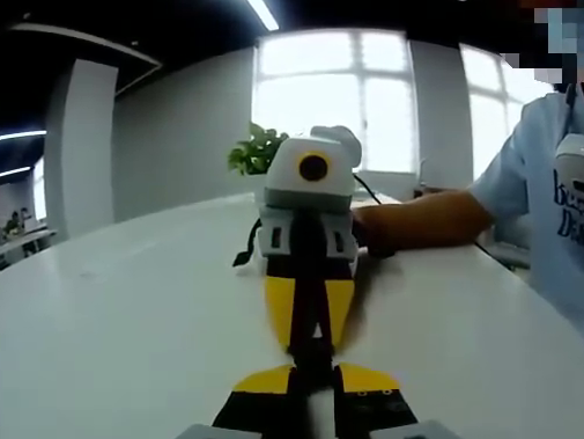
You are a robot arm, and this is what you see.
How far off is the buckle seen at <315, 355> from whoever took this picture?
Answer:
0.114 meters
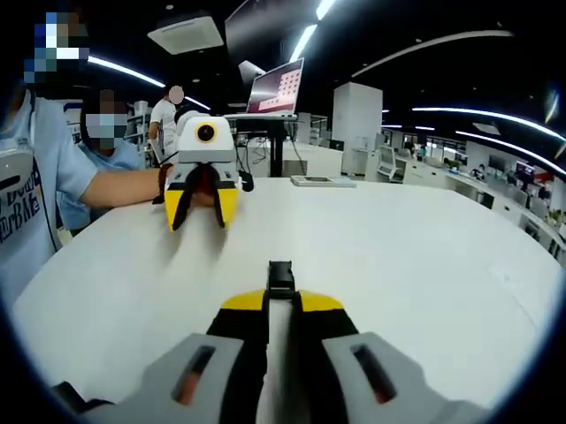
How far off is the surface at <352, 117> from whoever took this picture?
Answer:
3.705 meters
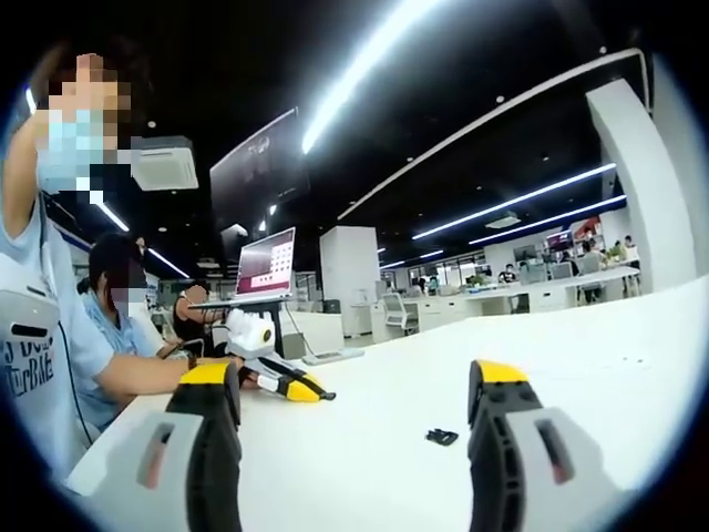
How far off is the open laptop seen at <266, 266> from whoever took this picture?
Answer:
0.842 meters
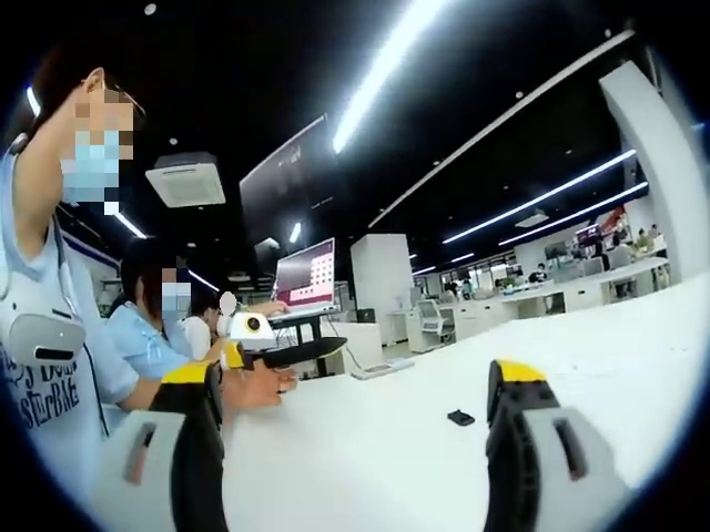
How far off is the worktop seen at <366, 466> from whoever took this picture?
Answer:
0.174 meters
